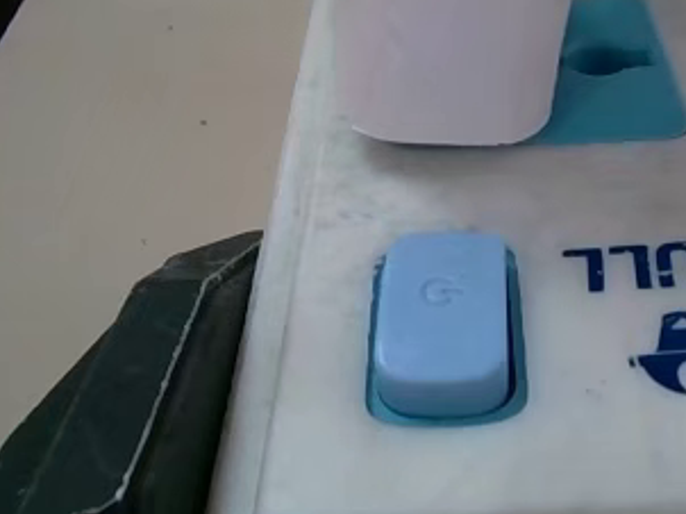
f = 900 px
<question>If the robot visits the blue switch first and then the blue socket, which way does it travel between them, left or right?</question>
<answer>right</answer>
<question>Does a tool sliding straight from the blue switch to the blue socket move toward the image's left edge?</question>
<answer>no</answer>
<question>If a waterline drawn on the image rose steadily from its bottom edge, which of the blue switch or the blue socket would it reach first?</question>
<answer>the blue switch</answer>
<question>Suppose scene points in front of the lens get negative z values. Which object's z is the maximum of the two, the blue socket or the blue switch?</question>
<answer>the blue switch</answer>
